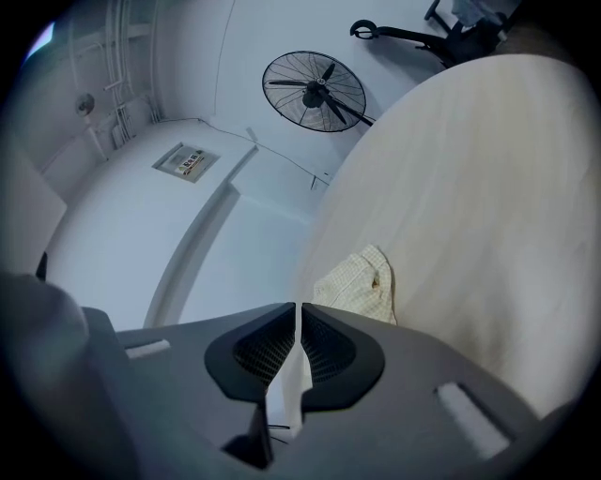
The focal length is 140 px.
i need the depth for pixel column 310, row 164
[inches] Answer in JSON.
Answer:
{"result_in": 60.7}
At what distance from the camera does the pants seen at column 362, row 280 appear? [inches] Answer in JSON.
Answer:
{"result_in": 9.1}
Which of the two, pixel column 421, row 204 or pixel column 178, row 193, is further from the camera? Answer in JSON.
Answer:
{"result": "pixel column 178, row 193"}
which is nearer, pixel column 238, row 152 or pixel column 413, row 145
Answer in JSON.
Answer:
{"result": "pixel column 413, row 145"}
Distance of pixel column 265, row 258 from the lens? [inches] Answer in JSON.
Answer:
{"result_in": 42.8}
